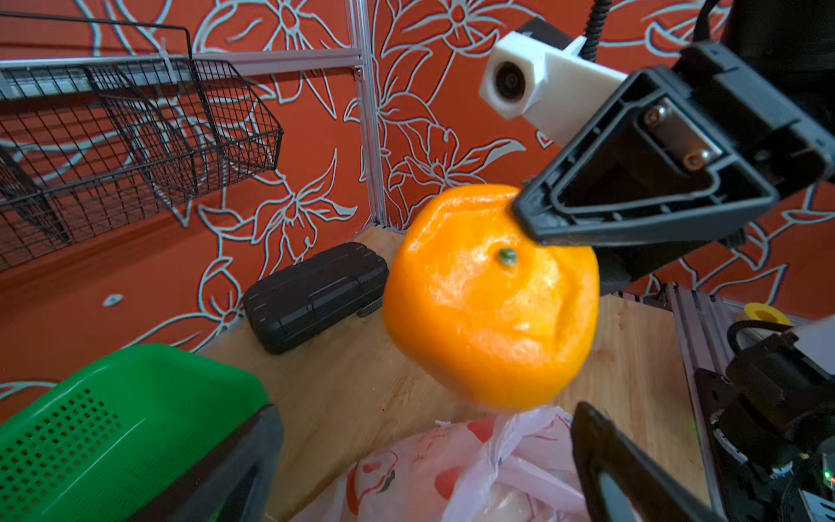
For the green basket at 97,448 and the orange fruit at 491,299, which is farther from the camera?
the green basket
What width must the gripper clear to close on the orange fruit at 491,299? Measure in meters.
0.065 meters
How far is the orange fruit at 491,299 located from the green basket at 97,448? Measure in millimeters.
547 millimeters
